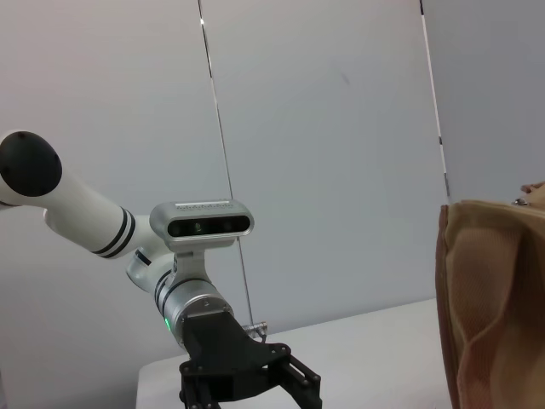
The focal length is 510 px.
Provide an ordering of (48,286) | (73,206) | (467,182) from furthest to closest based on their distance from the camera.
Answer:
1. (467,182)
2. (48,286)
3. (73,206)

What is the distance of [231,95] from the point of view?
916mm

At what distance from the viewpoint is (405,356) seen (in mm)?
714

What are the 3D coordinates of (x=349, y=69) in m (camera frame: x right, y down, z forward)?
(0.132, -0.253, 0.959)

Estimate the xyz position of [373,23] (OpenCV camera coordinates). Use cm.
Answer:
(17.7, -33.9, 96.6)

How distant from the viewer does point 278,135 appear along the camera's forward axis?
3.058 ft

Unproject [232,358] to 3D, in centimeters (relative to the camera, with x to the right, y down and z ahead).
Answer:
(-3.6, 11.8, 40.0)

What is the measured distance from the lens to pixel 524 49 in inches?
30.38

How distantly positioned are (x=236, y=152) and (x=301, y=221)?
0.17 meters

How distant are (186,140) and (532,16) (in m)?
0.57

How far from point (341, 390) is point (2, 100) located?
0.68m

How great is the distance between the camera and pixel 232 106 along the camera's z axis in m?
0.92

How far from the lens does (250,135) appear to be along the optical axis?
92.2 centimetres

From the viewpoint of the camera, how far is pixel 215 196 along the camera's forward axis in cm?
90.8

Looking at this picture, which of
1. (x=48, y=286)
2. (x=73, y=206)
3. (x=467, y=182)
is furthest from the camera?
(x=467, y=182)

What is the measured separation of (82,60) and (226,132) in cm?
26.4

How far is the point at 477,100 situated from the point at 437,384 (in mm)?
503

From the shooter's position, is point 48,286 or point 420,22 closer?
point 48,286

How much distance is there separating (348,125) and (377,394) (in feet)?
1.68

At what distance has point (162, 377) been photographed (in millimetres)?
777

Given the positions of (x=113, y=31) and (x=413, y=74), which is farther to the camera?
(x=413, y=74)

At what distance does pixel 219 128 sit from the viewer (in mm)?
911
